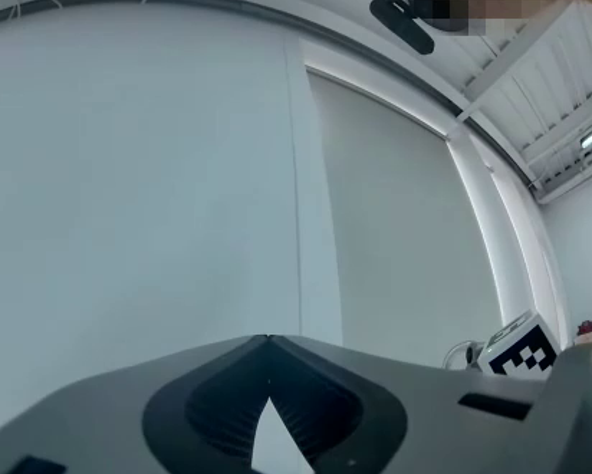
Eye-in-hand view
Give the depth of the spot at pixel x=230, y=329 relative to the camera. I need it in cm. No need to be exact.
35 centimetres
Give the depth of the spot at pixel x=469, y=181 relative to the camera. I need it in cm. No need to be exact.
156 centimetres
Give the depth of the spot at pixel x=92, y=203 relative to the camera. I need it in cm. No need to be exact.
31 centimetres
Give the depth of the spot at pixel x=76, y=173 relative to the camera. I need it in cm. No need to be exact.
32 centimetres
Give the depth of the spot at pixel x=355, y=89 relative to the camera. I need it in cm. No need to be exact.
129 centimetres
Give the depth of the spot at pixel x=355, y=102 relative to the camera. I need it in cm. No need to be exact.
124 centimetres
